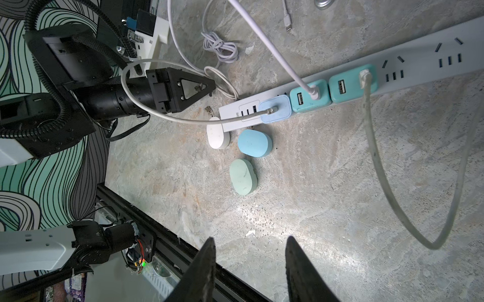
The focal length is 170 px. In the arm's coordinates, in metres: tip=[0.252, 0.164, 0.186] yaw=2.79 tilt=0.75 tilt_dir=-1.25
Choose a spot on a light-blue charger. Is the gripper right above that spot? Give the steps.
Light-blue charger: at (276, 108)
Spot straight below the gripper: (309, 197)
Error right in the image ≈ -0.023 m
Error up in the image ≈ 0.110 m
Image right, in the arm's axes = (cos(yaw), sin(yaw)) = (cos(2.79), sin(2.79)) = (-0.939, 0.344)
Image up, in the arm's axes = (-sin(yaw), cos(yaw)) = (-0.344, -0.939)
Move = error right * image right + error up * image up = -0.023 * (-0.939, 0.344) + 0.110 * (-0.344, -0.939) = (-0.016, -0.111) m
New position = tip + move = (0.252, 0.164) + (-0.016, -0.111) = (0.236, 0.053) m
Length of the move = sqrt((-0.016)^2 + (-0.111)^2) = 0.112 m
Lined up (within 0.02 m)? 0.112 >= 0.02, so no
